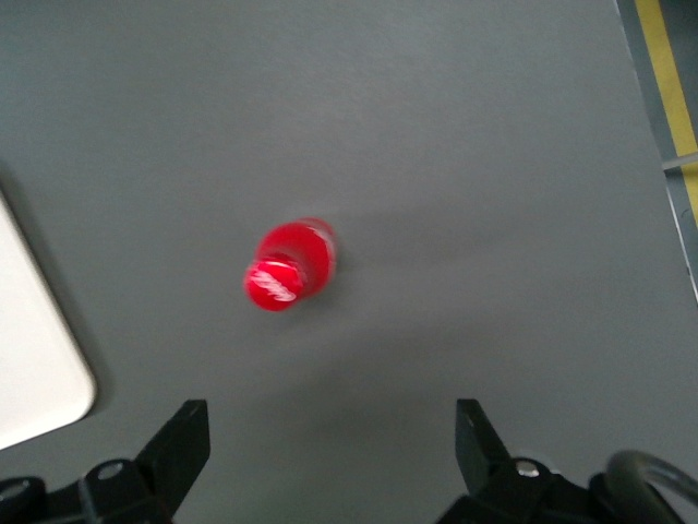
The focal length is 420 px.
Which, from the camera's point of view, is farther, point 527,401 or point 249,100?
point 527,401

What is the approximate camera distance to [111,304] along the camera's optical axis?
38.7cm

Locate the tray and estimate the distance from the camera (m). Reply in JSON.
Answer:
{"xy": [33, 372], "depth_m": 0.393}

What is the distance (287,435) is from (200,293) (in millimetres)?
160

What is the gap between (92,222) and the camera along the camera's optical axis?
1.238 ft

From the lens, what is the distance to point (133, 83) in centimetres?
36.3

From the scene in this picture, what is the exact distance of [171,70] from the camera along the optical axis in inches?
14.26

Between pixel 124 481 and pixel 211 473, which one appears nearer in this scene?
pixel 124 481

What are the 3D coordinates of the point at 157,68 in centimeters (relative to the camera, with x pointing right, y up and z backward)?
(-17.1, 16.9, -36.2)

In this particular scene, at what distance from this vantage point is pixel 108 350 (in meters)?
0.393

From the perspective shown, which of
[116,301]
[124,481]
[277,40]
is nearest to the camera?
[124,481]

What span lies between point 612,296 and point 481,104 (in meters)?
0.214

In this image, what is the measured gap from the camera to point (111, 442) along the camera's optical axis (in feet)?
1.326

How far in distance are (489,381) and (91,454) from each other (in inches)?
15.45

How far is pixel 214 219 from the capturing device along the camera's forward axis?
0.379 meters

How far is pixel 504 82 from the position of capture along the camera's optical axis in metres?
0.366

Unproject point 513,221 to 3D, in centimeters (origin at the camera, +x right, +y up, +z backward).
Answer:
(14.4, 3.8, -38.0)

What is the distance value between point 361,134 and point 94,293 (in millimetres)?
285
